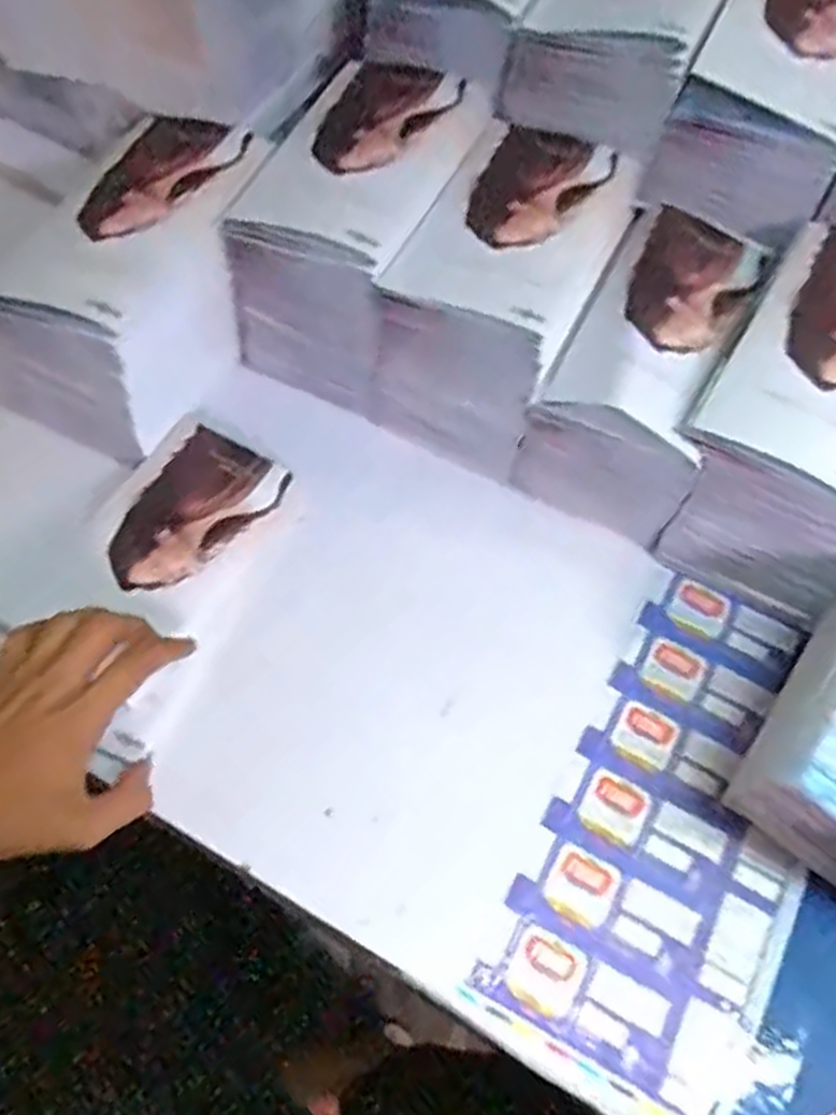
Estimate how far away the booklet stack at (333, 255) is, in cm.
58.3
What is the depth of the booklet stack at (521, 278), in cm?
56.8
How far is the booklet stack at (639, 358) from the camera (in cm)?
56.4
